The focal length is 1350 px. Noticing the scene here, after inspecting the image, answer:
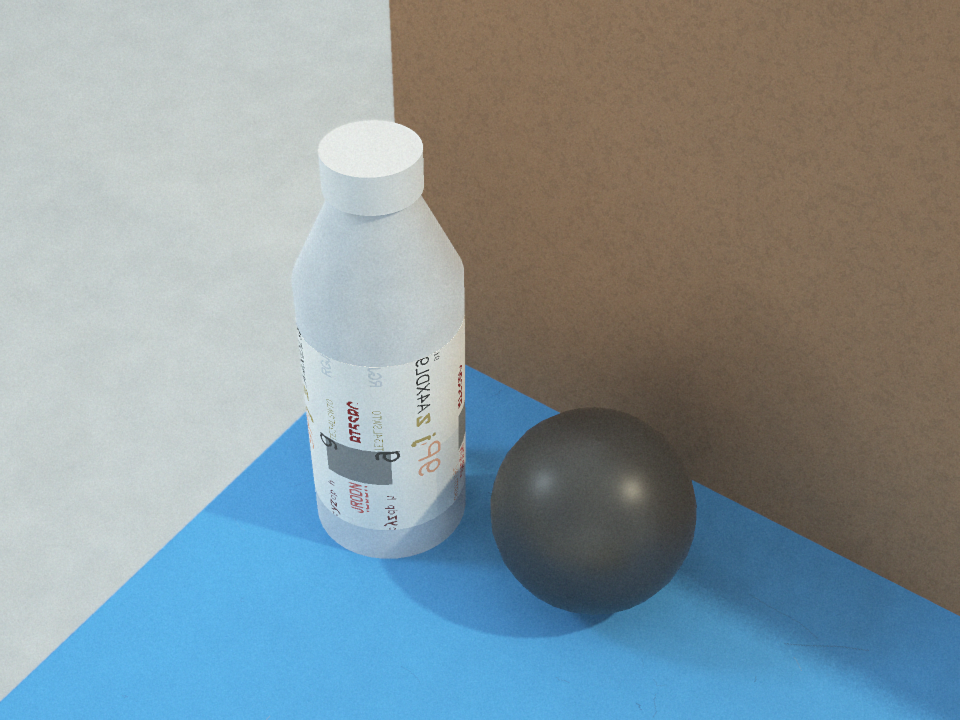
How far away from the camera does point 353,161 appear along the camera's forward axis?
0.381m

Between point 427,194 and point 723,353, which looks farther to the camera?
point 427,194

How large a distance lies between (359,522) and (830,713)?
0.537 feet

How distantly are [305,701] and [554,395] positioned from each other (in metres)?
0.156

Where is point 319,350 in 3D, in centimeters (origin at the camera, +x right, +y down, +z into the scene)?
(-4.9, -0.3, 41.1)

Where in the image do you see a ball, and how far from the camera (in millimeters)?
(593, 511), 405 millimeters

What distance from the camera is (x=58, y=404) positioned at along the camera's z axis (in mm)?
1645

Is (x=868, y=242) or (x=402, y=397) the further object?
(x=402, y=397)

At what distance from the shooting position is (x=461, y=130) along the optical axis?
0.469 metres

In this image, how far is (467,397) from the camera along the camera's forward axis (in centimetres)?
52.7

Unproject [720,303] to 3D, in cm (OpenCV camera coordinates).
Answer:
(7.8, -1.8, 43.8)

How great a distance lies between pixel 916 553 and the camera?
44.5cm

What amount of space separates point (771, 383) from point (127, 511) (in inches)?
46.87

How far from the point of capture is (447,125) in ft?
1.548

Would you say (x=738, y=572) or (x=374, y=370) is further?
(x=738, y=572)

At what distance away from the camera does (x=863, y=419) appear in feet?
1.403

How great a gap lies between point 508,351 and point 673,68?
153 millimetres

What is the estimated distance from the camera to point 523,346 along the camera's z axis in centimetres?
51.2
